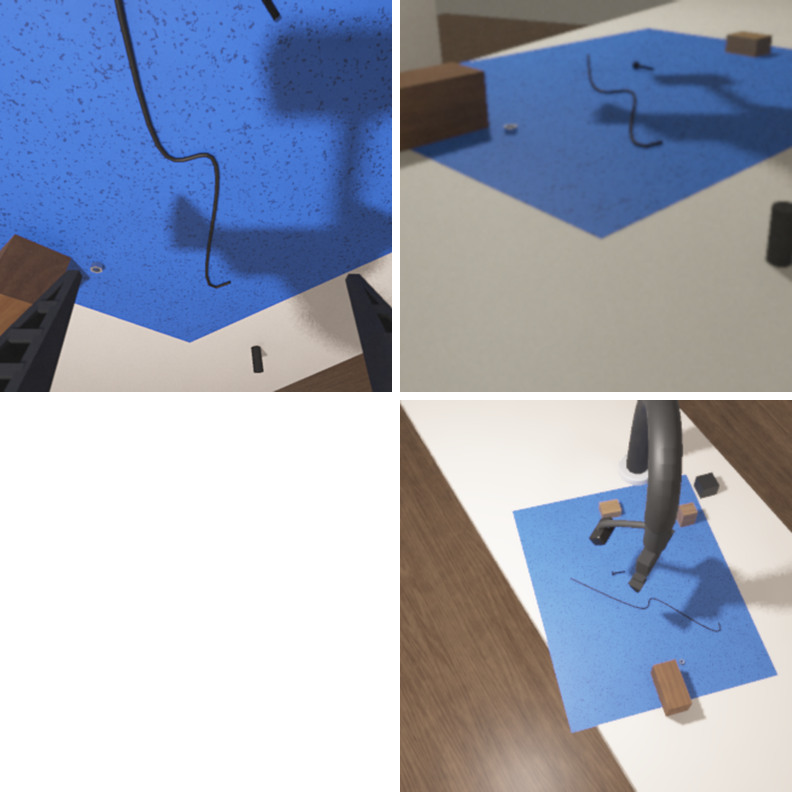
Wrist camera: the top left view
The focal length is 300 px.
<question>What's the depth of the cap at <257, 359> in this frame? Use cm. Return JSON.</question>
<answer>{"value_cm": 40.0}</answer>
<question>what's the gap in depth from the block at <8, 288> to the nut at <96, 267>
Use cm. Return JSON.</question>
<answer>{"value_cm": 4.7}</answer>
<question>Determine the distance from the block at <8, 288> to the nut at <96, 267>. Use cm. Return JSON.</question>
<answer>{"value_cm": 6.6}</answer>
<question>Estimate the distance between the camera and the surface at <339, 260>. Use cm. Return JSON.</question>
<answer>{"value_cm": 27.2}</answer>
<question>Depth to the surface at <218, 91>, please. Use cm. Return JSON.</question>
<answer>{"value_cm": 16.5}</answer>
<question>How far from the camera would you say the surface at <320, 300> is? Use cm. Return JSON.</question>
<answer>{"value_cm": 32.7}</answer>
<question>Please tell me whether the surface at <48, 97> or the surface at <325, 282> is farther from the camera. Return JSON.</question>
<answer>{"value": "surface at <325, 282>"}</answer>
